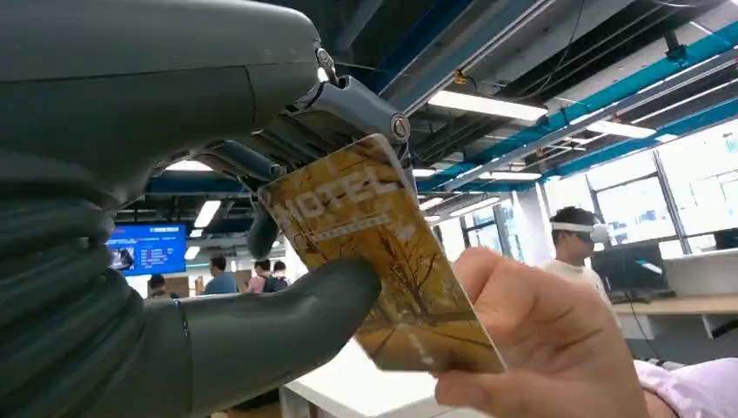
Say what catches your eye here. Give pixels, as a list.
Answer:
- hotel key card [382,261]

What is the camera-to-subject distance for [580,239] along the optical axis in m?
1.88
